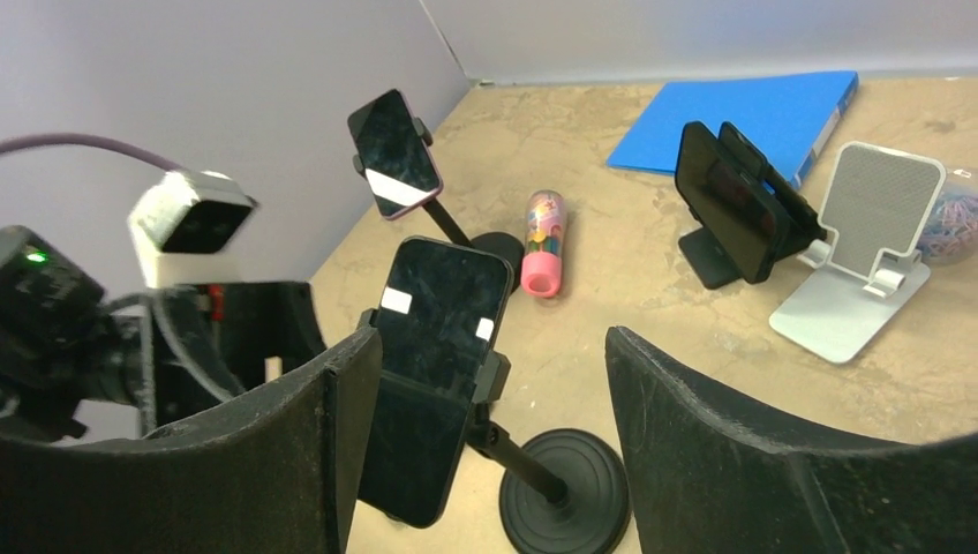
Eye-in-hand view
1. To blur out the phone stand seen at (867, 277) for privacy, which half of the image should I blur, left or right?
right
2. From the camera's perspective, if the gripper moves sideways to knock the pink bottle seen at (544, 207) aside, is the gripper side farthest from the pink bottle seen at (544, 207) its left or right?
left
